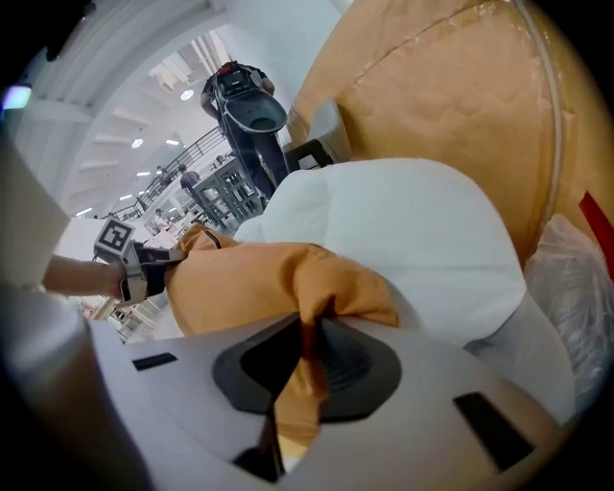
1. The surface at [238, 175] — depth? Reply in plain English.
About 201.5 cm from the camera.
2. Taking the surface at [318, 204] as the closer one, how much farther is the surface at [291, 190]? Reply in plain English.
Depth difference is 4.4 cm.
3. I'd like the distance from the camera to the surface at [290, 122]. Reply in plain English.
Looks like 105.3 cm.
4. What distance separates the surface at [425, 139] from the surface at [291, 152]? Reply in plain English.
The distance is about 38.8 cm.
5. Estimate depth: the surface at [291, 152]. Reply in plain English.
About 36.7 cm from the camera.
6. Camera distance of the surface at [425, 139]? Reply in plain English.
28.6 cm.
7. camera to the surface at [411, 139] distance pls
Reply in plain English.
About 32.8 cm.
